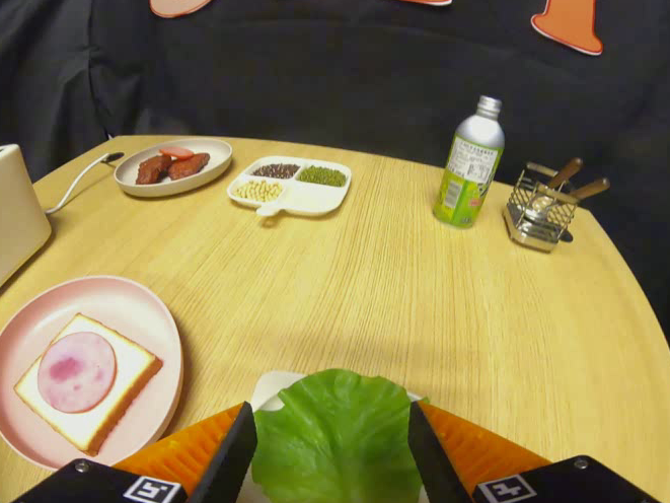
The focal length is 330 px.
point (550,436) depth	7 in
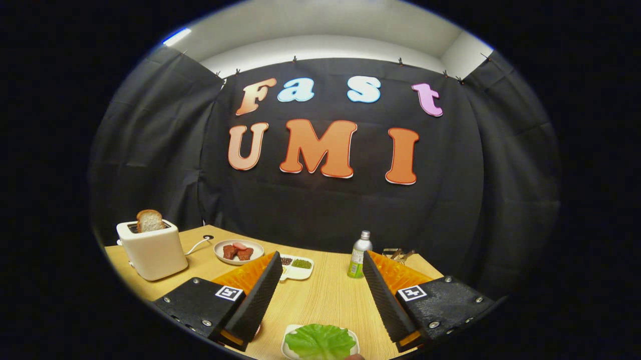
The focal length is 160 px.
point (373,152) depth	31 in
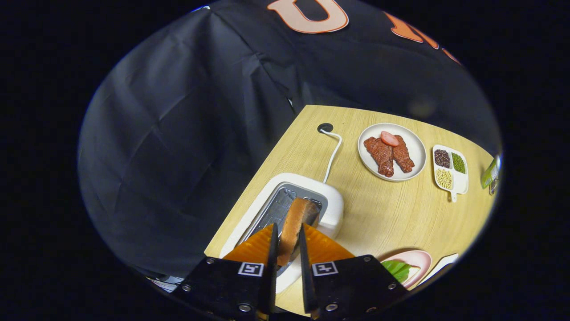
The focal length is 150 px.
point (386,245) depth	9 in
